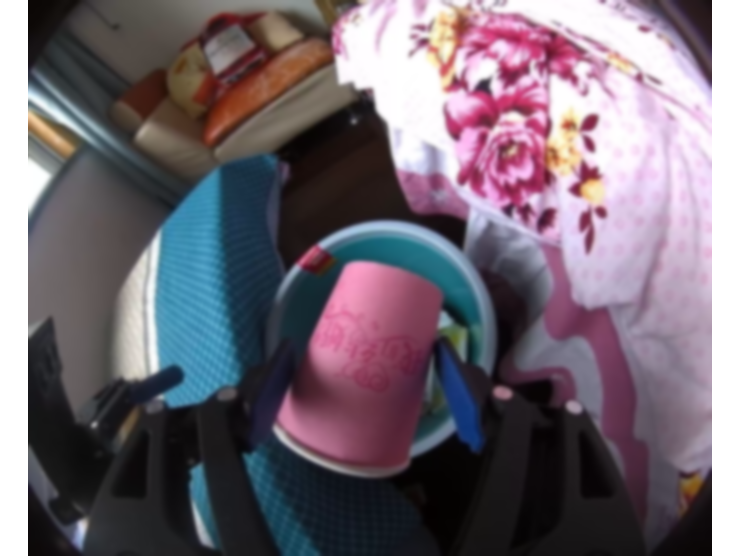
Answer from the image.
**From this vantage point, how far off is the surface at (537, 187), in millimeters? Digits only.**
151

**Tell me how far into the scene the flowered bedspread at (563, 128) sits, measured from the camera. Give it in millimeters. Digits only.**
116

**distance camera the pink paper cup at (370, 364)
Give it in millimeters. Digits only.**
102

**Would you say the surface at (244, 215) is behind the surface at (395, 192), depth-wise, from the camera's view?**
no

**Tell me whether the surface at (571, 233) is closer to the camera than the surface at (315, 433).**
no

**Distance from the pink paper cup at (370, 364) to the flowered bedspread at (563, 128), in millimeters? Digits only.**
184

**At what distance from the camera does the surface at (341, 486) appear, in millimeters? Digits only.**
205

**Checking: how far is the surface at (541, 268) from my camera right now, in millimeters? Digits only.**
241

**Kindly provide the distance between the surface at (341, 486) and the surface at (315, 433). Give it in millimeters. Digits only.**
191

